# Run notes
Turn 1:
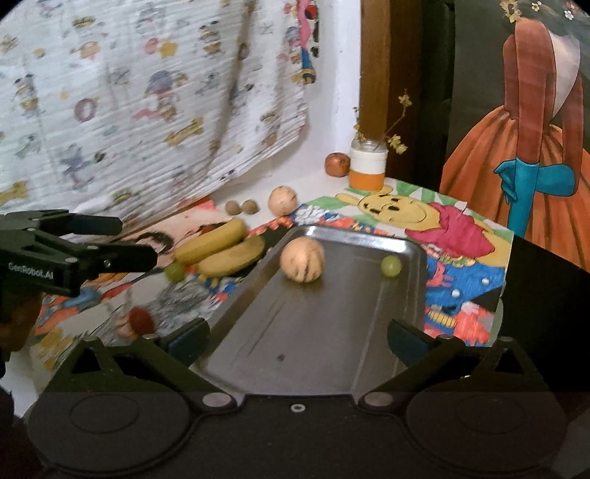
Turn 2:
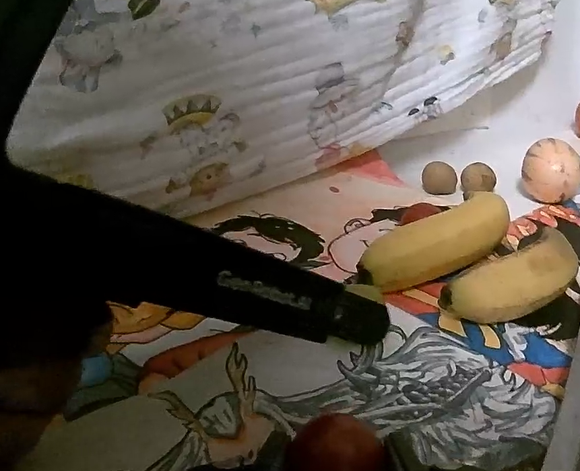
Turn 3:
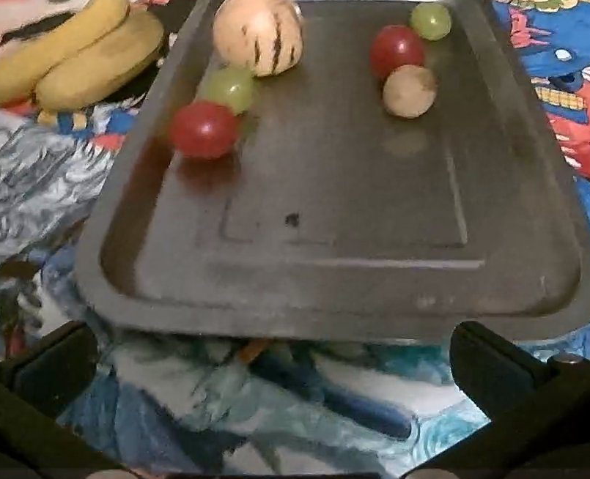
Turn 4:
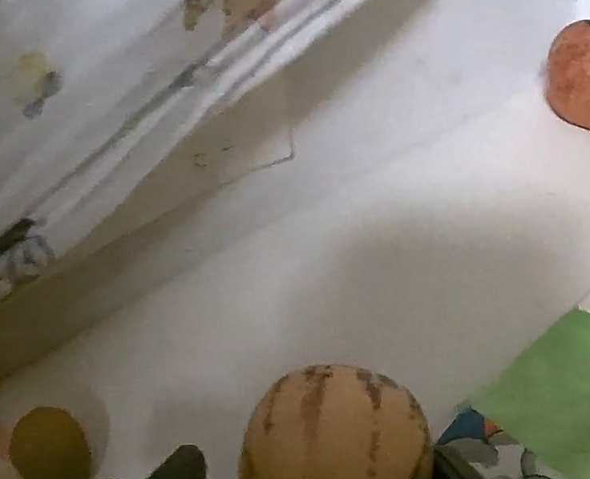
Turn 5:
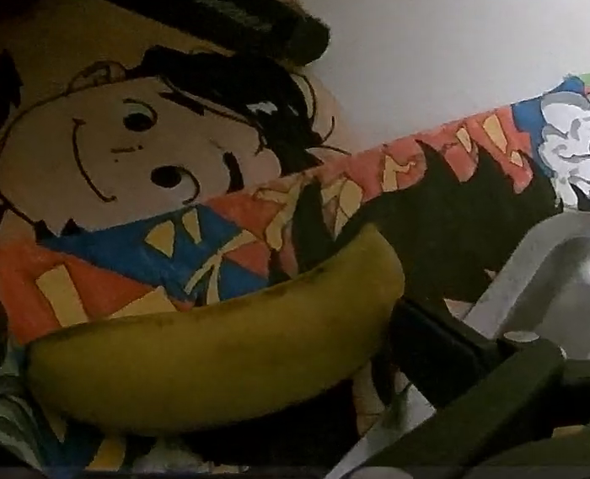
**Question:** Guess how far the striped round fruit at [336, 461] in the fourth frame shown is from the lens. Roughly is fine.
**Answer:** 12 centimeters

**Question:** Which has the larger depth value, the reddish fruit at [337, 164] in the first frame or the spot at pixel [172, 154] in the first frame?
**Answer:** The reddish fruit at [337, 164] in the first frame

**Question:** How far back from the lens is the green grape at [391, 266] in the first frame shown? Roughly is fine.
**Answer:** 33 centimeters

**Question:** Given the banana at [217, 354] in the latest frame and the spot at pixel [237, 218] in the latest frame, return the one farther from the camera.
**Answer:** The spot at pixel [237, 218] in the latest frame

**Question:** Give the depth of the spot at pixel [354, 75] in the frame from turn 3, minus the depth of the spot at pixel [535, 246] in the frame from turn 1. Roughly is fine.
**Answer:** -28 centimeters

